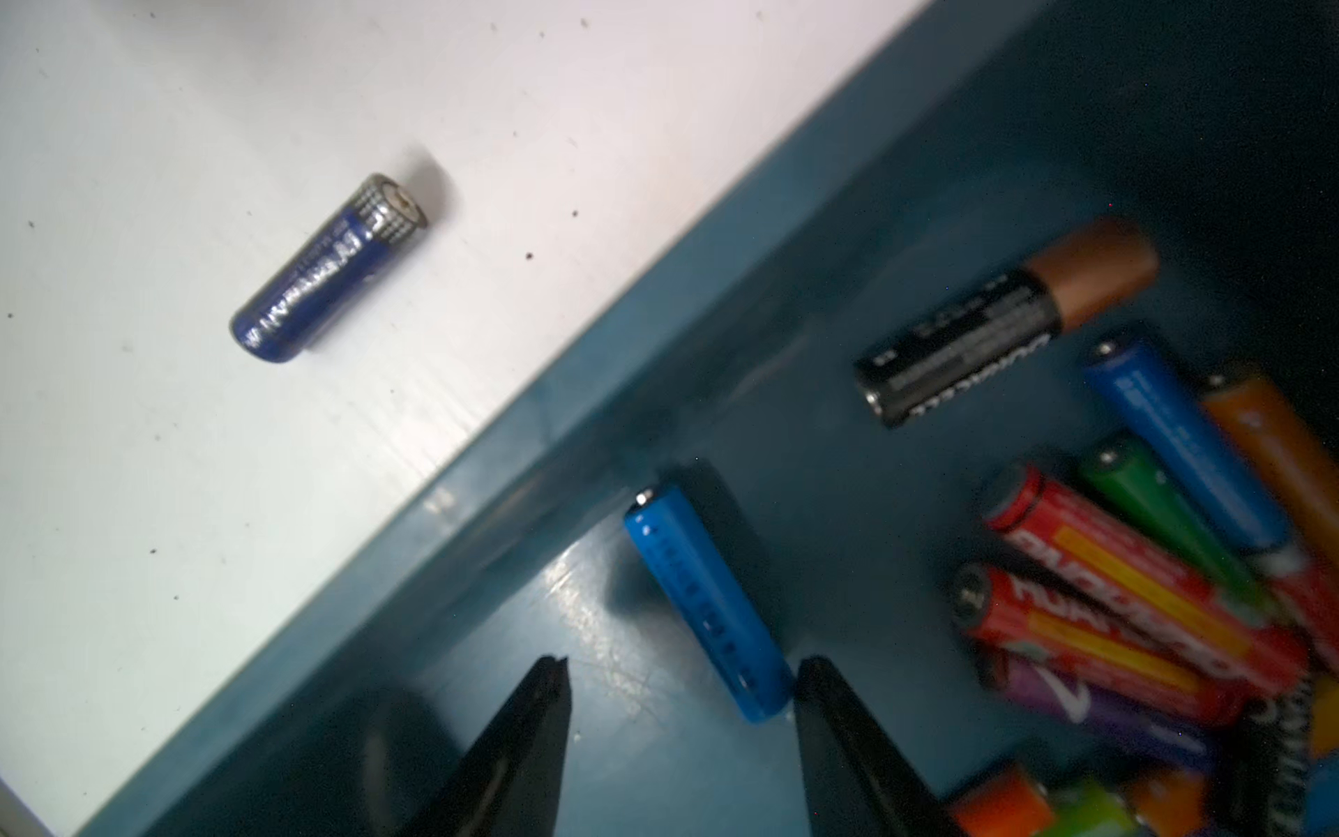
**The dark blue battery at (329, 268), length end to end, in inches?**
Probably 1.9 in.

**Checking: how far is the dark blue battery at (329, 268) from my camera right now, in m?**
Maybe 0.099 m.

